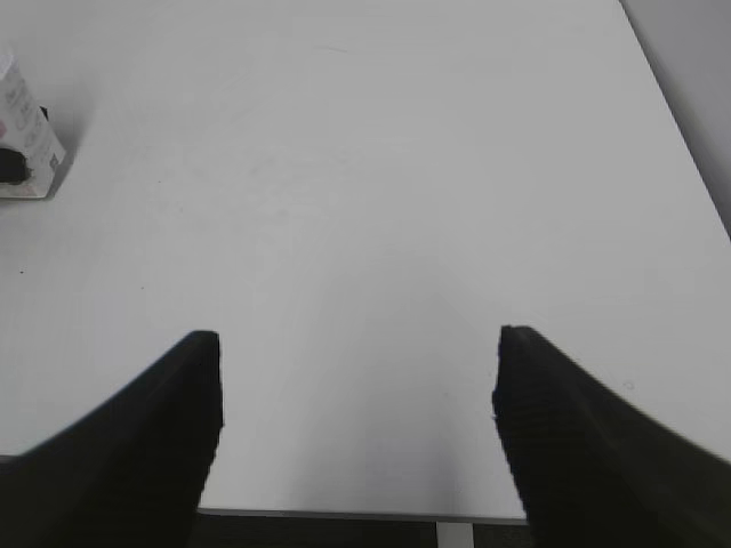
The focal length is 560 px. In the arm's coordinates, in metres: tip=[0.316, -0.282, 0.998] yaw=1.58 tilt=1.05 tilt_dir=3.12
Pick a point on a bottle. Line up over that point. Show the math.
Bottle: at (24, 137)
Where the gripper would land: (335, 545)
Offset right in the picture ≈ -0.223 m
Offset up in the picture ≈ 0.252 m
Picture right, in the arm's axes = (cos(yaw), sin(yaw)) = (cos(1.58), sin(1.58)) = (-0.009, 1.000)
Picture up, in the arm's axes = (-sin(yaw), cos(yaw)) = (-1.000, -0.009)
Move = offset right · picture right + offset up · picture up = -0.223 · (-0.009, 1.000) + 0.252 · (-1.000, -0.009) = (-0.250, -0.225) m
Goal = tip + move = (0.316, -0.282) + (-0.250, -0.225) = (0.066, -0.507) m
Distance to move = √((-0.250)² + (-0.225)²) = 0.336 m
Lined up already (within 0.02 m)? 0.336 ≥ 0.02, so no
